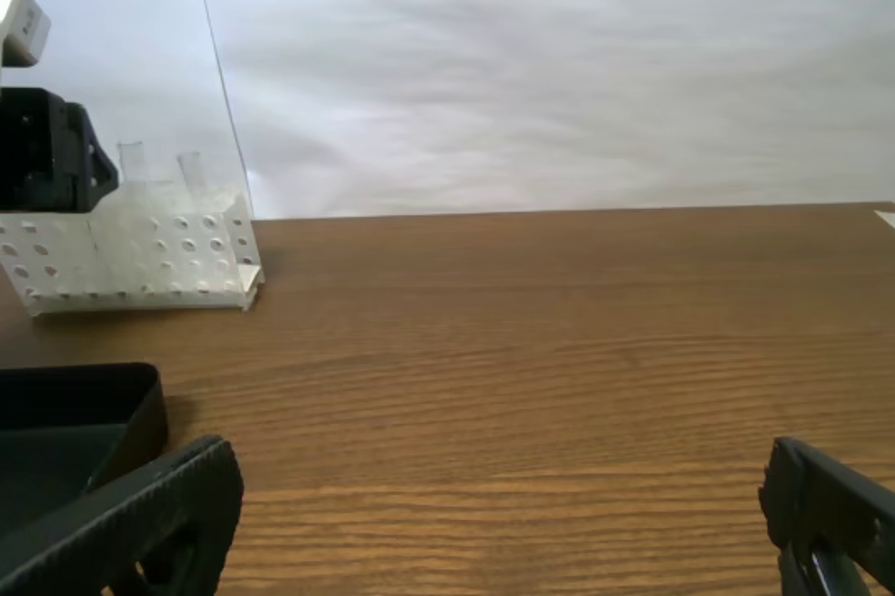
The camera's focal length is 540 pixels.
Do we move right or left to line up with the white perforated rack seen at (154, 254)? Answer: To grasp the white perforated rack seen at (154, 254), the jaws have to slide left.
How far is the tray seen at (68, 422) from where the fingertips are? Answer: Measured at the fingertips, my distance to the tray seen at (68, 422) is 36.1 cm.
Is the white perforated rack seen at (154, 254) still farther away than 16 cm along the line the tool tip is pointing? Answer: yes
